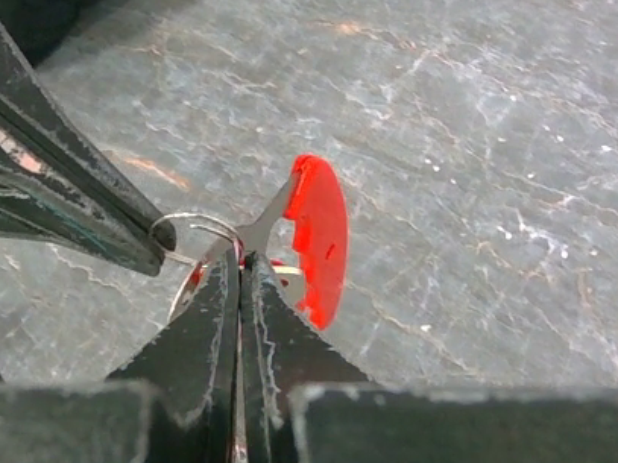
Relative to the camera, the point at [179, 351] sits at a depth of 89 millimeters.
Relative to the camera, the point at [506, 119] sits at a depth of 428 millimeters.
Relative to the camera, the point at [444, 258] sits at a depth of 393 millimeters.
Relative to the camera, the point at [305, 43] sits at a depth of 477 millimeters.
Relative to the camera, the point at [445, 56] sits at a depth of 455 millimeters.
